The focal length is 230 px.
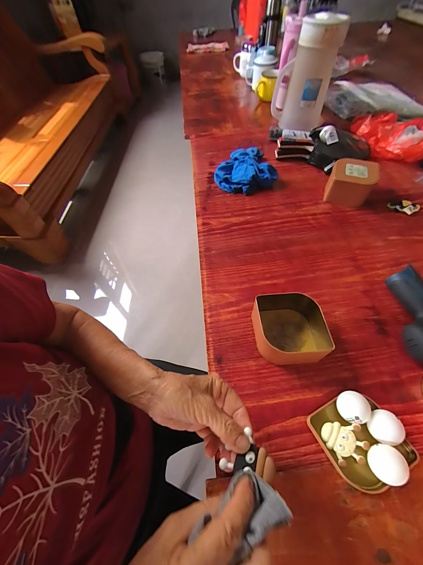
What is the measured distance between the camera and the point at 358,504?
0.272m

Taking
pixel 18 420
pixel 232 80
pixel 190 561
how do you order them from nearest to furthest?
pixel 190 561 → pixel 18 420 → pixel 232 80

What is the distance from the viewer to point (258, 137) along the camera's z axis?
0.785 meters

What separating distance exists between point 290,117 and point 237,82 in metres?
0.589

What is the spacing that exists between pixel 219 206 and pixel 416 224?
0.458 m

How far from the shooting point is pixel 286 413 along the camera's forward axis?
0.332 metres

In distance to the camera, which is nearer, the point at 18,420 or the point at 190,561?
the point at 190,561

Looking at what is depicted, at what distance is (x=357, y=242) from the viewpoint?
502 mm

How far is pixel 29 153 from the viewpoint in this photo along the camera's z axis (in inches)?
48.74

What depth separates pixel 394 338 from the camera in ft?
1.251

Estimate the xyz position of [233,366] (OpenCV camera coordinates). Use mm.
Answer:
(36, 136, 370)

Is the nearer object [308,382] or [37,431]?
[37,431]

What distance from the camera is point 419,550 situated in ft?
0.819

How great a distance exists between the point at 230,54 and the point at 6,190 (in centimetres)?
159.6

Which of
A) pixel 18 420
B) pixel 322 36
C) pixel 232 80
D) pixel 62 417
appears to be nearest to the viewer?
pixel 18 420

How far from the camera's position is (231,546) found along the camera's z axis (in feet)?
0.526

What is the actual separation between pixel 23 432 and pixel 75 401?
5.6cm

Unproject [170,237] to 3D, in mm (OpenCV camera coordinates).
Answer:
(-263, -288, 1478)

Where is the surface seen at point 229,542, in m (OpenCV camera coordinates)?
(0.012, 0.182, 0.161)

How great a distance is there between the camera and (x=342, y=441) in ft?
0.974

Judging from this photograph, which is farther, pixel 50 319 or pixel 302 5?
pixel 302 5

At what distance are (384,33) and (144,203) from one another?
2.134 meters

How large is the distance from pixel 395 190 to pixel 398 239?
0.179m
